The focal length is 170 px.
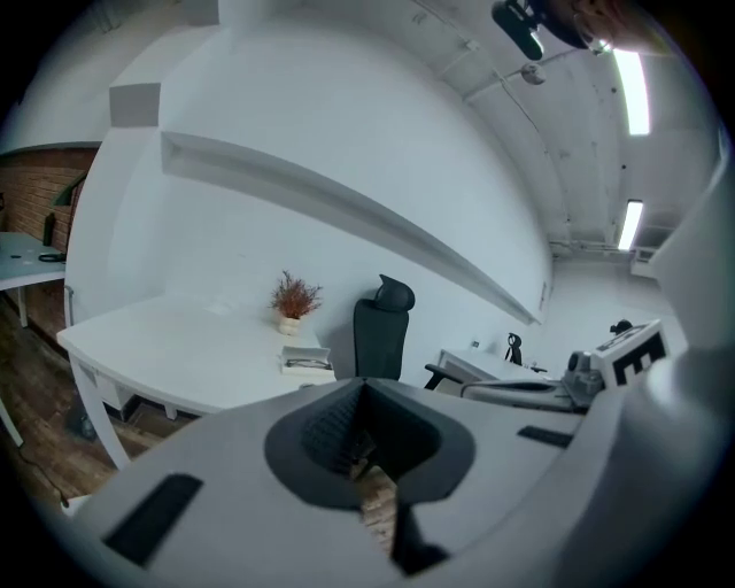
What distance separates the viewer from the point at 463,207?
1.063 meters

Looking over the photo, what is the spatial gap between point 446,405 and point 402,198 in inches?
37.37

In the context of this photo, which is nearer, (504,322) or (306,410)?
(306,410)

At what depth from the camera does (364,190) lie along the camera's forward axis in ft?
2.396

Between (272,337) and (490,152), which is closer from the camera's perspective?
(272,337)

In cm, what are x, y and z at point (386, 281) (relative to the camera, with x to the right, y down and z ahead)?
(8.9, -5.8, 80.8)

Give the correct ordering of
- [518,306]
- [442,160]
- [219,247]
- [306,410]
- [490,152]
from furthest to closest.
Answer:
[518,306] → [490,152] → [442,160] → [219,247] → [306,410]

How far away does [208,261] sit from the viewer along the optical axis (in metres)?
0.608

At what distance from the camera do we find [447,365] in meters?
1.343

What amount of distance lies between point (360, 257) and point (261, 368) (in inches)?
27.91

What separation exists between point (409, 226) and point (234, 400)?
104.6 centimetres

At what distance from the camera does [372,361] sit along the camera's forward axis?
0.828 m

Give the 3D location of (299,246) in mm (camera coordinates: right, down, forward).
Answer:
(-330, -231, 787)

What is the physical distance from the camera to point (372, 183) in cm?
74.1

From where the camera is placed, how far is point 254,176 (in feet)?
2.061

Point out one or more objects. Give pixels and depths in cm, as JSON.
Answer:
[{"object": "case", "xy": [307, 364], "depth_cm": 49.5}]

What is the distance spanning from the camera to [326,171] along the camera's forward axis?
0.641 m

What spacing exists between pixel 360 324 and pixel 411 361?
2.478 feet
